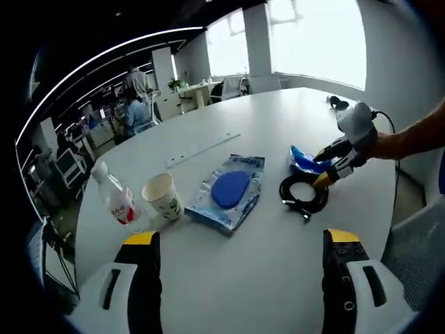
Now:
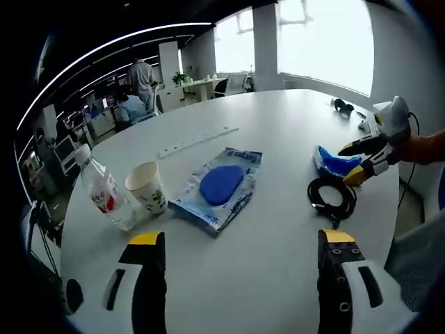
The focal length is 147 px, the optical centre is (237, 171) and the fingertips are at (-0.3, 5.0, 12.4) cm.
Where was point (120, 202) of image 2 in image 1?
[139, 213]
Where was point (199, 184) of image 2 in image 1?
[210, 190]
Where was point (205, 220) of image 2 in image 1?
[220, 223]
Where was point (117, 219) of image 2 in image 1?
[137, 229]
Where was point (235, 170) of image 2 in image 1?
[241, 175]
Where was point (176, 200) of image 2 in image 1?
[191, 206]
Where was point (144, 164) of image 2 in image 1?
[158, 176]
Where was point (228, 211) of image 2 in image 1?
[239, 212]
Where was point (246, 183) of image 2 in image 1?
[253, 186]
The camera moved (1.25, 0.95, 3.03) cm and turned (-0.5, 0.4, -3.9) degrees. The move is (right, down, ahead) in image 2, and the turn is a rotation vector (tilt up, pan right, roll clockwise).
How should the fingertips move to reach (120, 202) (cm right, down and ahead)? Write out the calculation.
Match in image 1: (139, 213)
Lens distortion: too large to triangulate
Depth ≈ 18.7 cm
Right of the camera ≈ -19.7 cm
Down from the camera ≈ 5.3 cm
Offset = (right, down, depth) - fingertips = (-19.7, 5.3, 18.7) - (-0.3, 5.0, 12.4) = (-19.4, 0.3, 6.3) cm
If I closed now, would that point be between the fingertips? no
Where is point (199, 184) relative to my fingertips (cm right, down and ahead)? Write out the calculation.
Match in image 1: (210, 190)
Lens distortion: small
With the camera's turn undone = (210, 190) rotated by (0.5, -0.4, 3.9) degrees = (208, 187)
Disparity in x = 208 - 199 = 9 px, too small to triangulate
Depth ≈ 28.7 cm
Right of the camera ≈ -7.4 cm
Down from the camera ≈ 2.7 cm
Offset = (right, down, depth) - fingertips = (-7.4, 2.7, 28.7) - (-0.3, 5.0, 12.4) = (-7.1, -2.3, 16.3) cm
If I closed now, would that point be between the fingertips? no
